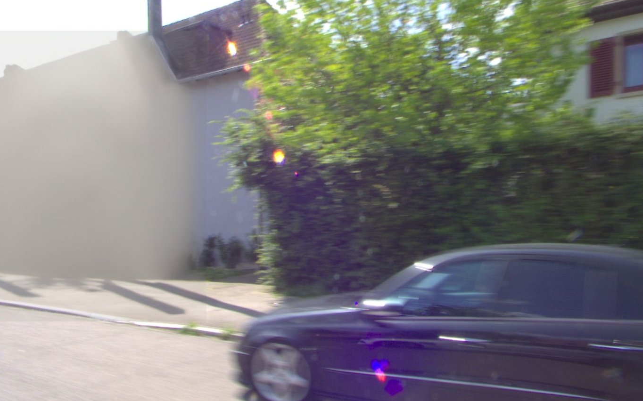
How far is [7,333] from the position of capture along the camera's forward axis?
7.07 metres

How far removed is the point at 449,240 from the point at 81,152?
19193 mm

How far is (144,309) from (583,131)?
8.74 metres

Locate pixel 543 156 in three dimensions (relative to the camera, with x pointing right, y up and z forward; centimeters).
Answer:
(394, 76, 829)

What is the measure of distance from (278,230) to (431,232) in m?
3.82

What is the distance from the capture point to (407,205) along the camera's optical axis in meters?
9.56

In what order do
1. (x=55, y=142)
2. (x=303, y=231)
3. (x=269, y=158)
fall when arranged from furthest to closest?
(x=55, y=142) → (x=269, y=158) → (x=303, y=231)

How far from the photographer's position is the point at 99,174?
20869 millimetres

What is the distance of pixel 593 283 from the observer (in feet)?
9.55

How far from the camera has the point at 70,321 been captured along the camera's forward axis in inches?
322

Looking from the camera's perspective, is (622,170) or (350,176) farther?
(350,176)

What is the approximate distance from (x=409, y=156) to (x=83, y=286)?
9187 mm

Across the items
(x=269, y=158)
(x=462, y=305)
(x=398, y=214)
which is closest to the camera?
(x=462, y=305)

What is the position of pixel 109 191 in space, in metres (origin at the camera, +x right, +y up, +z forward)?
(-9.42, 0.36, 20.66)

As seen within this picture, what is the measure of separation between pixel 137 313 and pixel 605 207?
8739 mm

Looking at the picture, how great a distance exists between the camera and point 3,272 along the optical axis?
16547 mm

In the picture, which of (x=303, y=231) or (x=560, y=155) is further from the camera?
(x=303, y=231)

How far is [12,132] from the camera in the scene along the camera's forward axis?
24639mm

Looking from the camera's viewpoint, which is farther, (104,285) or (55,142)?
(55,142)

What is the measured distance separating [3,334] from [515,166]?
915cm

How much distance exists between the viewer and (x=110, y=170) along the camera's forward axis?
2047 cm

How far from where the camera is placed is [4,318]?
8423 millimetres

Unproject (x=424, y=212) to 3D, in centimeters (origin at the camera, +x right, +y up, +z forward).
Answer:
(206, -24, 920)
